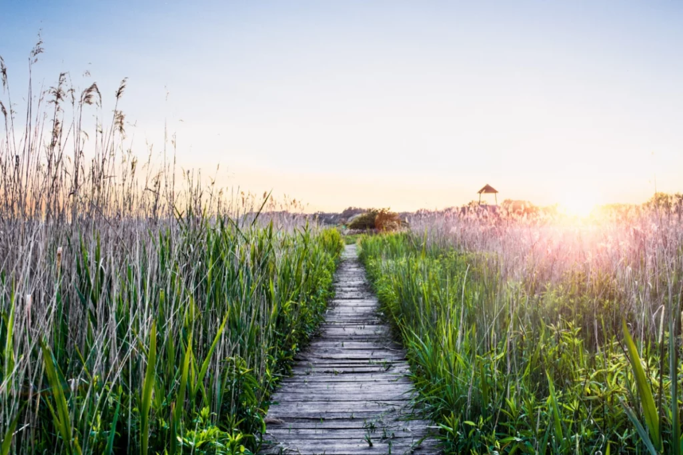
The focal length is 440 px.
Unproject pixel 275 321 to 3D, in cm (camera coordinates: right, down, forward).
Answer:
(-57, 81, 375)

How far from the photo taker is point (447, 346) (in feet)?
10.5

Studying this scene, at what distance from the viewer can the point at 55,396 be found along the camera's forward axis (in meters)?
1.71

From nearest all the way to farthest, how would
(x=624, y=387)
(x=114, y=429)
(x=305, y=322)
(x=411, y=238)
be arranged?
(x=114, y=429) < (x=624, y=387) < (x=305, y=322) < (x=411, y=238)

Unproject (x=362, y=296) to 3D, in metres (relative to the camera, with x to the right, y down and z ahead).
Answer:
(0.36, 1.17, 7.44)

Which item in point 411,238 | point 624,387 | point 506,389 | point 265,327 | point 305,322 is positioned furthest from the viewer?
point 411,238

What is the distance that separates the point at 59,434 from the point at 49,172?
91.5 inches

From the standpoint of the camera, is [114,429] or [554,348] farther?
[554,348]

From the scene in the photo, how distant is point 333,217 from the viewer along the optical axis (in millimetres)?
46125

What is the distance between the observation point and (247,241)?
3.55 m

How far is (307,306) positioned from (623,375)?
3.49 metres

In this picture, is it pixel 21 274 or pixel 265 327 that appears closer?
pixel 21 274

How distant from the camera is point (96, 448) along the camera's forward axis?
1972 mm

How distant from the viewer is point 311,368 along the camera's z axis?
4066mm

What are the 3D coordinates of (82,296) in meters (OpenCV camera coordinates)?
(-1.46, 0.39, 2.46)

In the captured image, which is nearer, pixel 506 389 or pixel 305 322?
pixel 506 389

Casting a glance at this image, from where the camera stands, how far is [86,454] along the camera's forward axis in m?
1.80

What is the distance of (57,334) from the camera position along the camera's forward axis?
8.22 feet

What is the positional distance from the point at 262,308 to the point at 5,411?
73.6 inches

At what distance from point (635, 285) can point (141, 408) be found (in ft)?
11.7

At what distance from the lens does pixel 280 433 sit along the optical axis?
9.32ft

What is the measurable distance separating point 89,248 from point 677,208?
28.2 feet

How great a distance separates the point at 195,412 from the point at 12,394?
824 millimetres
